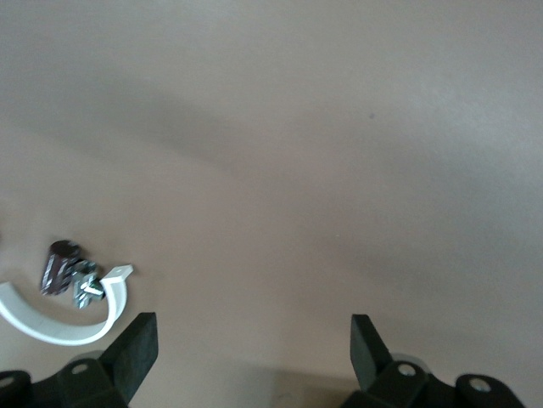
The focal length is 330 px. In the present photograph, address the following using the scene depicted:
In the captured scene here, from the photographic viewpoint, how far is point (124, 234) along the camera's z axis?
36.5 centimetres

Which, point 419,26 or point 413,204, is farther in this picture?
point 413,204

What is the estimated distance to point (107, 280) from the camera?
0.363m

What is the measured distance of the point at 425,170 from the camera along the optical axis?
0.309 metres

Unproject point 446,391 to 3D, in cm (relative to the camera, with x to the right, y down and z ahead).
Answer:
(5.4, 5.7, 10.1)

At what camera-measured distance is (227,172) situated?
326 mm

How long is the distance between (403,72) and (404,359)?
0.332 metres

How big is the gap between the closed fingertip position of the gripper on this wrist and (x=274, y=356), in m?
0.288

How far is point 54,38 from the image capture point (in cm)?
28.8

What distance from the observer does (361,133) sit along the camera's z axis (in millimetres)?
300

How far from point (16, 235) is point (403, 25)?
1.495 ft

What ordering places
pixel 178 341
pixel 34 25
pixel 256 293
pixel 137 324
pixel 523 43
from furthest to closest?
pixel 178 341 → pixel 256 293 → pixel 34 25 → pixel 523 43 → pixel 137 324

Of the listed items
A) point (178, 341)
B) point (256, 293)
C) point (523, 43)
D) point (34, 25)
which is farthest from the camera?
point (178, 341)

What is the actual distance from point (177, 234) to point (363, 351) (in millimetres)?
272

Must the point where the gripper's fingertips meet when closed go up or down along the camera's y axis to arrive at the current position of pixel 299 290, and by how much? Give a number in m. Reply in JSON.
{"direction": "down", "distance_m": 0.032}

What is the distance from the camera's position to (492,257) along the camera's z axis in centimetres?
34.0

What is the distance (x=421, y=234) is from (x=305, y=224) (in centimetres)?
11.9

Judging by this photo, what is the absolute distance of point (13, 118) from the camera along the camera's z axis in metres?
0.321

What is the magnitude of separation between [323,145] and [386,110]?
63 mm

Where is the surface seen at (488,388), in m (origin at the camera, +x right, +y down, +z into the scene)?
(0.061, 0.051, 0.093)

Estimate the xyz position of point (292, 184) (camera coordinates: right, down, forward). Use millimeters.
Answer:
(18, -23, 325)

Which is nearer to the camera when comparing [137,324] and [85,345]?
[137,324]

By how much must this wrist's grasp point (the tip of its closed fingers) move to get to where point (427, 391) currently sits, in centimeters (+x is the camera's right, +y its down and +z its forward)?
(5.6, -0.7, -6.6)

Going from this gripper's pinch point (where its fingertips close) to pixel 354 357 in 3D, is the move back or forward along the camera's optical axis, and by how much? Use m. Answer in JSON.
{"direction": "back", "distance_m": 0.022}

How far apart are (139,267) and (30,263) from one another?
0.138 meters

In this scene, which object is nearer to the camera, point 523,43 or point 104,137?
point 523,43

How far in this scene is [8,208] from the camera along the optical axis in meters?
0.364
